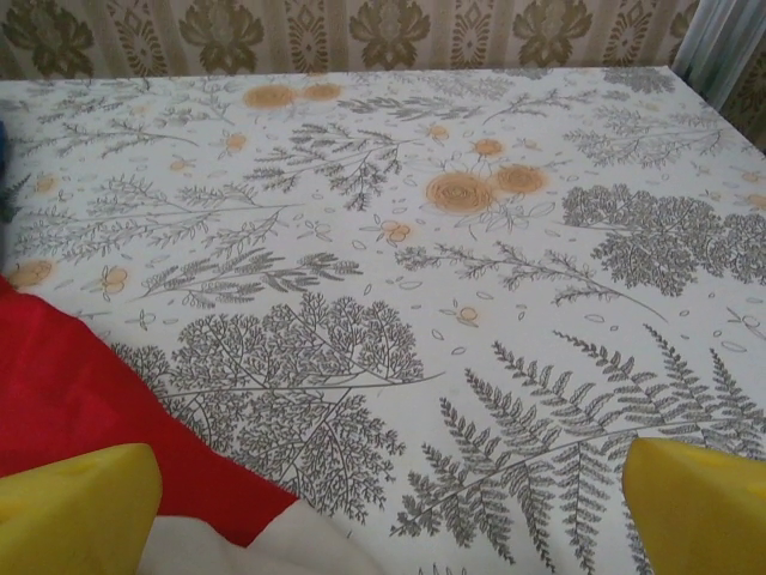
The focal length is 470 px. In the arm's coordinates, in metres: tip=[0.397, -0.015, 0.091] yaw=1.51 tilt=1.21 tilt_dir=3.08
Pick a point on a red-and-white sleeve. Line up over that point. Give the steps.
Red-and-white sleeve: at (84, 409)
Going straight down, the gripper lands at: (390, 566)
Error right in the image ≈ -0.103 m
Error up in the image ≈ 0.040 m
Image right, in the arm's axes = (cos(yaw), sin(yaw)) = (cos(1.51), sin(1.51)) = (0.061, 0.998)
Image up, in the arm's axes = (-sin(yaw), cos(yaw)) = (-0.998, 0.061)
Move = error right × image right + error up × image up = -0.103 × (0.061, 0.998) + 0.040 × (-0.998, 0.061) = (-0.046, -0.100) m
Target = tip + move = (0.397, -0.015) + (-0.046, -0.100) = (0.351, -0.115) m
Length of the move = √((-0.046)² + (-0.100)²) = 0.110 m
Lined up to begin with (within 0.02 m)? 0.110 ≥ 0.02, so no
